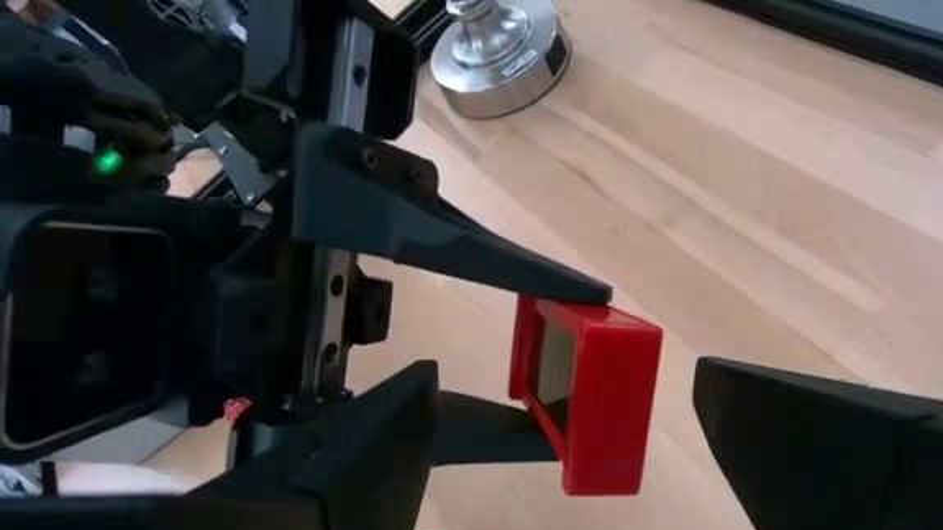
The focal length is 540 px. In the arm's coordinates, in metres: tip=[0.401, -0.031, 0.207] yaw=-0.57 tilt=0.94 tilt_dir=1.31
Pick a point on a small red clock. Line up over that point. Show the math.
Small red clock: pixel (587, 394)
Spot straight below the gripper: (574, 384)
Gap right in the picture ≈ 0.003 m
Gap up in the picture ≈ -0.003 m
Picture right, in the arm's axes = (cos(yaw), sin(yaw)) = (cos(-0.57), sin(-0.57)) = (0.842, -0.540)
Picture up, in the arm's axes = (-sin(yaw), cos(yaw)) = (0.540, 0.842)
Move = gap right × picture right + gap up × picture up = 0.003 × (0.842, -0.540) + (-0.003) × (0.540, 0.842) = (0.001, -0.004) m
New position = tip + move = (0.401, -0.031) + (0.001, -0.004) = (0.402, -0.035) m
Distance to move = √(0.001² + (-0.004)²) = 0.004 m
Lined up before moving (within 0.02 m)? 0.004 < 0.02, so yes
